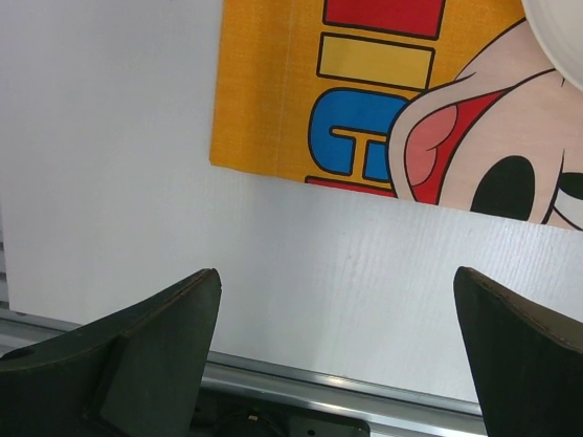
The off-center distance of the orange placemat at (266, 79) from the gripper centerline is 4.7 centimeters left.
The camera is separated from the orange placemat at (266, 79) by 27.4 centimeters.
